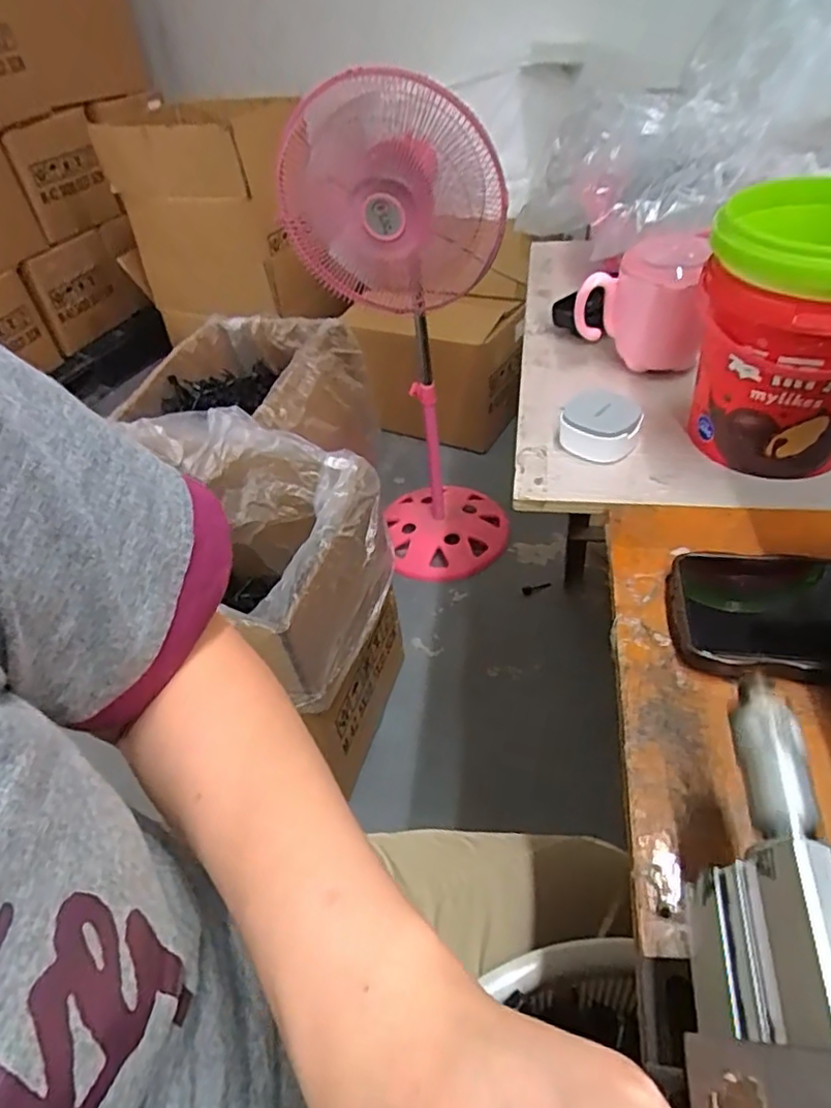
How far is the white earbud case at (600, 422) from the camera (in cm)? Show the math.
Edges: (558, 426), (642, 426)
Real span ≈ 6.3 cm
Span in the image = 642 - 558 = 84 px
Focal length ≈ 640 px
Distance = focal length * real span / span in the image = 640 * 6.3 / 84 = 48.0 cm
